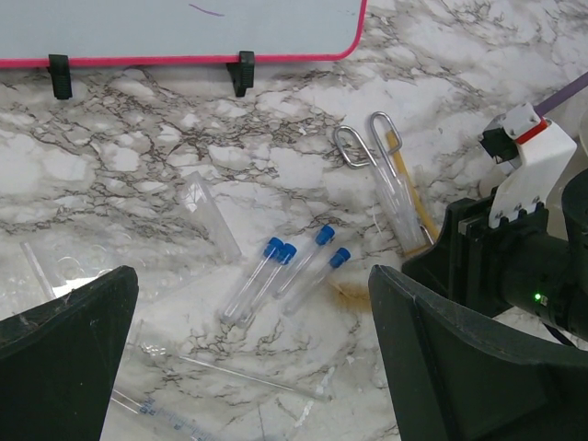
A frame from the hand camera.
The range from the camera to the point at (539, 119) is 9.8 in.
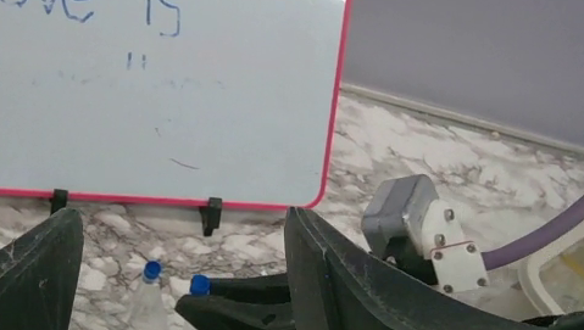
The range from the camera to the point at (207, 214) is 20.7 in.
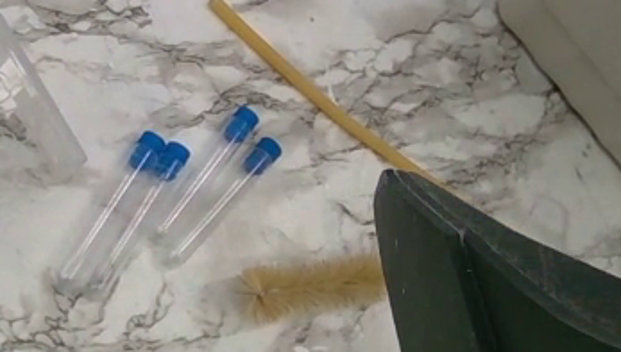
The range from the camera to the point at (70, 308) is 13.2 in.
